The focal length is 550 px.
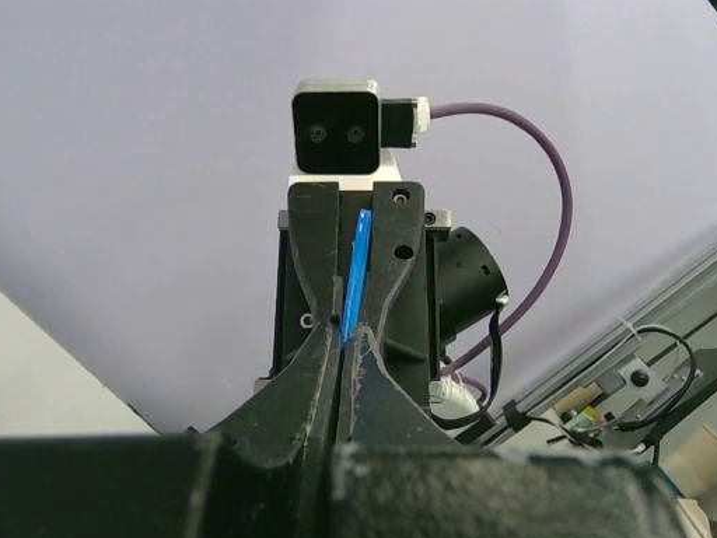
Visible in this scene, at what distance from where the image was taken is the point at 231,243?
30.13 inches

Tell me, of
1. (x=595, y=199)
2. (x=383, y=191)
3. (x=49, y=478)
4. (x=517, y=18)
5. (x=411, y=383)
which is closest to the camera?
(x=49, y=478)

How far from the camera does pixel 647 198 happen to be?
724 millimetres

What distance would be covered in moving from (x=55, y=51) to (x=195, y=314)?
1.283 ft

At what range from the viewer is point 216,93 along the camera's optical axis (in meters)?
0.72

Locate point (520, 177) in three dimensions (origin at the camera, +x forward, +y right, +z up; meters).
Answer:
(0.727, 0.214, 0.121)

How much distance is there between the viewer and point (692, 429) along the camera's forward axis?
110.67 inches

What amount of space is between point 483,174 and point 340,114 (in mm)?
501

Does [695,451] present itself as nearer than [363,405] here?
No

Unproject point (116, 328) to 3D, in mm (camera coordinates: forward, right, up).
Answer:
(804, -353, -87)

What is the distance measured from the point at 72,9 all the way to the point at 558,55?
619 mm

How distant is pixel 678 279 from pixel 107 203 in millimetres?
783

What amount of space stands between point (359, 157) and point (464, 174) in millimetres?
484

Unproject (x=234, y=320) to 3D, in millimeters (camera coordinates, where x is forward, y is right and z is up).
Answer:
(794, -178, -74)

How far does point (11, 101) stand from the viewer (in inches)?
28.70

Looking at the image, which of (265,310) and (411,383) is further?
(265,310)

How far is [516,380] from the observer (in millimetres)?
798

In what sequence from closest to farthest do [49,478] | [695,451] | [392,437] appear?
[49,478]
[392,437]
[695,451]

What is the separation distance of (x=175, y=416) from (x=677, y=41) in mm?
862

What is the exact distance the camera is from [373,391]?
9.5cm

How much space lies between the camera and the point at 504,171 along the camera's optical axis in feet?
2.38

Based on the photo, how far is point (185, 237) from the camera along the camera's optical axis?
76.6 centimetres

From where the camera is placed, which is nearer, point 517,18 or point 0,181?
point 517,18
